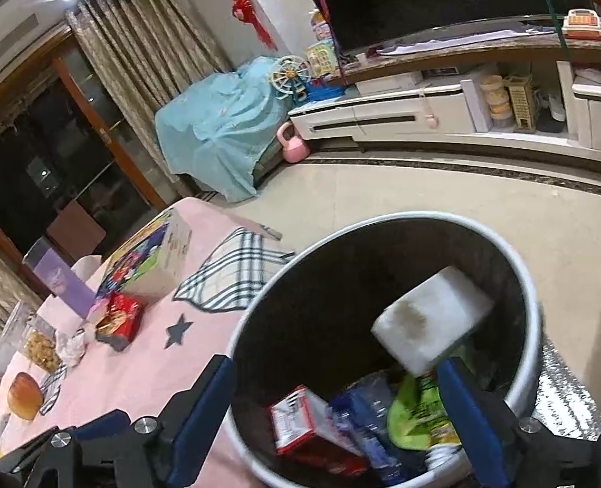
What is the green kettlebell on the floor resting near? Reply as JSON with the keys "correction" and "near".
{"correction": "the kettlebell is pink, not green", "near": "the white TV cabinet and the furniture draped in a light blue cloth"}
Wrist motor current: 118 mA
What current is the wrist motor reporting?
The wrist motor is reporting 118 mA.
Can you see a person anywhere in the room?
No, nobody is visible.
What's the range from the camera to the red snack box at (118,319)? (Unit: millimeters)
375 mm
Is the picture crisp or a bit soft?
A bit soft and grainy
